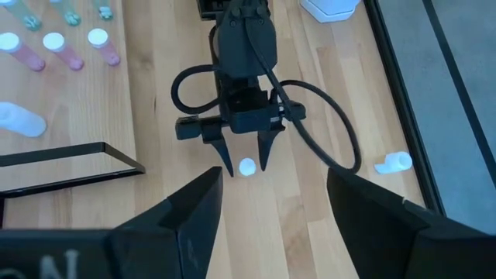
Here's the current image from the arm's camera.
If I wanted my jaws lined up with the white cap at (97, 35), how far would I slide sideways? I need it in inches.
left by 8.9
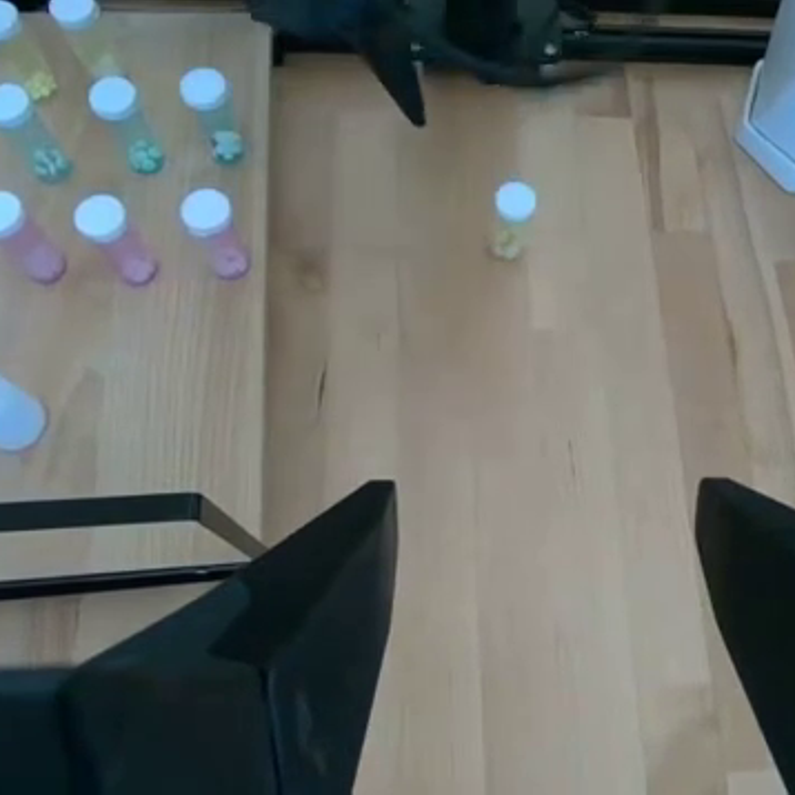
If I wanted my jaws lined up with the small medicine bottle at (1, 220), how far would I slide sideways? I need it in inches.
left by 10.7
